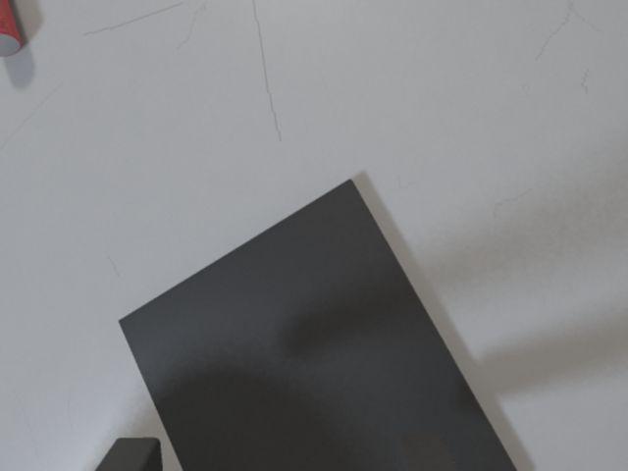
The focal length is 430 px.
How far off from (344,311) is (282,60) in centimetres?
8.4

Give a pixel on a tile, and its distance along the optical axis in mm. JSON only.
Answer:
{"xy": [305, 354], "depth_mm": 131}

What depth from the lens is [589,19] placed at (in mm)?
115

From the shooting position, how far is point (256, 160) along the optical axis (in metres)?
0.142

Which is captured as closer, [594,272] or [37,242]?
[594,272]

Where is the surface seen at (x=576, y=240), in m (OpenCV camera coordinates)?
(0.070, 0.001, 0.115)

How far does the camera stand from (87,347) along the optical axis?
0.159 meters

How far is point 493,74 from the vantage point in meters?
0.122

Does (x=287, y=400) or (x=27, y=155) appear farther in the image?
(x=27, y=155)

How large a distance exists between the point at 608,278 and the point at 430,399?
0.188 feet

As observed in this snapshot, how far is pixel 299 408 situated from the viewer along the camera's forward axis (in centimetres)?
13.1

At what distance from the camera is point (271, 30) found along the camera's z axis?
0.142m

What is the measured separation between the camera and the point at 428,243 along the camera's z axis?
0.125 m

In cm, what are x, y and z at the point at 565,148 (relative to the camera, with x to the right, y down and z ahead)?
(6.8, -2.4, 11.6)

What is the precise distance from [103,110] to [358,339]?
0.125m

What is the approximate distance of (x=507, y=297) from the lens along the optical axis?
4.68 inches

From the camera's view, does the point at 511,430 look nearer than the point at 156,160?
Yes

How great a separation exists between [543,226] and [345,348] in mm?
65
